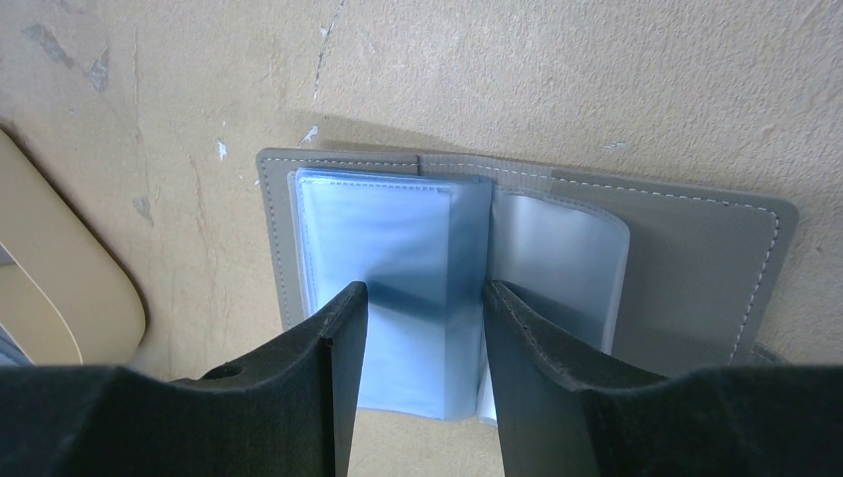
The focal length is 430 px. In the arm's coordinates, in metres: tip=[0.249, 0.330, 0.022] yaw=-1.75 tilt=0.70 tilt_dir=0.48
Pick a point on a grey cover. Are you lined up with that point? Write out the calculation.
Grey cover: pixel (710, 234)
Where the gripper would land if lowered straight down: (424, 289)
Error right in the picture ≈ 0.080 m
Error up in the picture ≈ 0.030 m
Picture right, in the arm's axes = (cos(yaw), sin(yaw)) = (cos(-1.75), sin(-1.75)) = (-0.178, -0.984)
Picture up, in the arm's axes = (-sin(yaw), cos(yaw)) = (0.984, -0.178)
Move = error right × picture right + error up × picture up = 0.080 × (-0.178, -0.984) + 0.030 × (0.984, -0.178) = (0.015, -0.084) m
New position = tip + move = (0.249, 0.330) + (0.015, -0.084) = (0.264, 0.246) m
Distance to move = √(0.015² + (-0.084)²) = 0.085 m
Lined up (within 0.02 m)? 0.085 ≥ 0.02, so no
